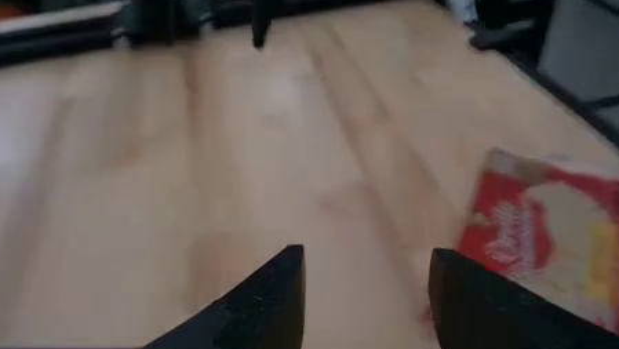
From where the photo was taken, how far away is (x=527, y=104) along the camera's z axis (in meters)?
0.408

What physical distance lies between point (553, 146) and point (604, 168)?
42 mm

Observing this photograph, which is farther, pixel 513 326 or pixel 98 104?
pixel 98 104

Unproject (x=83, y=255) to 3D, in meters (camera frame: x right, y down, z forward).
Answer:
(-0.158, 0.057, 0.319)

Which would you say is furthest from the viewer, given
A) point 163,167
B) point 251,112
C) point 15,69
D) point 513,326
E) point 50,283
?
point 15,69

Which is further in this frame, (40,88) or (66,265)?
(40,88)

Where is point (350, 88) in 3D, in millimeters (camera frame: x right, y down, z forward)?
(43, -87, 459)

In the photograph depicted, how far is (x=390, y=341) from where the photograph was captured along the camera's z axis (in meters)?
0.243

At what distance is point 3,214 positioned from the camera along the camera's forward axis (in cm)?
36.3

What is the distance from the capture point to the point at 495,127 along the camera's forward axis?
0.385 meters

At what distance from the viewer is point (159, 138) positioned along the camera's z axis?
0.425 metres

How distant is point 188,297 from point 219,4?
1.515ft

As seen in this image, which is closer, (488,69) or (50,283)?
(50,283)

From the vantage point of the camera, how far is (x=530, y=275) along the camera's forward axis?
0.829 feet

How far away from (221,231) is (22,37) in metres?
0.486

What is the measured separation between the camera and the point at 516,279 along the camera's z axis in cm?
25.2

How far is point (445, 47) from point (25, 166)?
1.461 feet

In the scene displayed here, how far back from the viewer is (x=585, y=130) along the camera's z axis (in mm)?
368

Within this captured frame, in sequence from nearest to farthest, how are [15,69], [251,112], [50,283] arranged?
[50,283] < [251,112] < [15,69]

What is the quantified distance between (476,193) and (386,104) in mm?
153

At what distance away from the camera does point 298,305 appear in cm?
9.1

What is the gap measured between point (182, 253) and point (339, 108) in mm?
206

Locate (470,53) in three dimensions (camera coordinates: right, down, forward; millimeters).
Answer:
(180, -135, 493)
